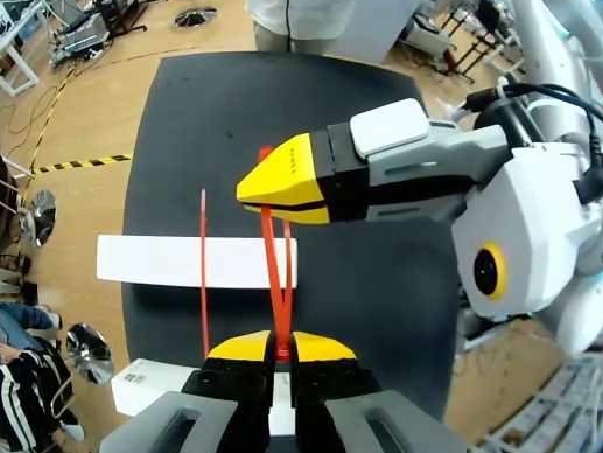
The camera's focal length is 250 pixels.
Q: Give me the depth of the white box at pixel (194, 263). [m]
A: Approximately 0.281 metres.
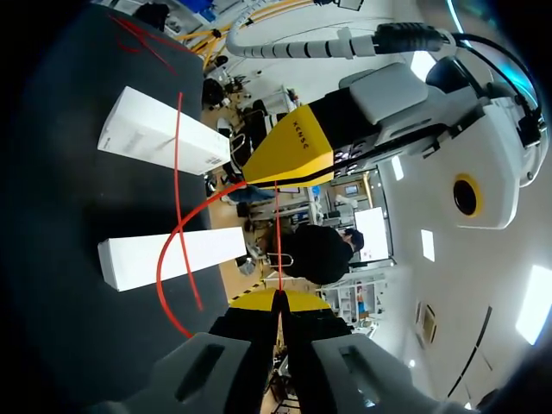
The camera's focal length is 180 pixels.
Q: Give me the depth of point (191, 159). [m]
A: Approximately 0.341 metres.
